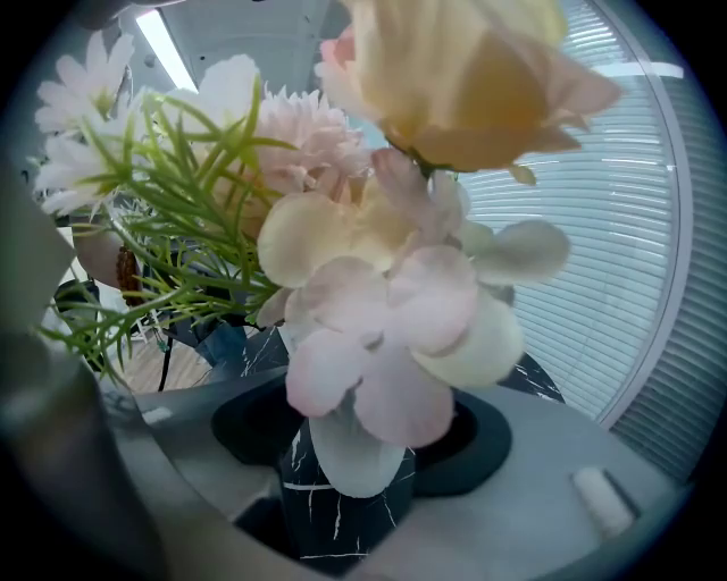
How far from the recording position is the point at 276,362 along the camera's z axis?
370 mm

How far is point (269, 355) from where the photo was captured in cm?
40.0

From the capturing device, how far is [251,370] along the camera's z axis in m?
0.344
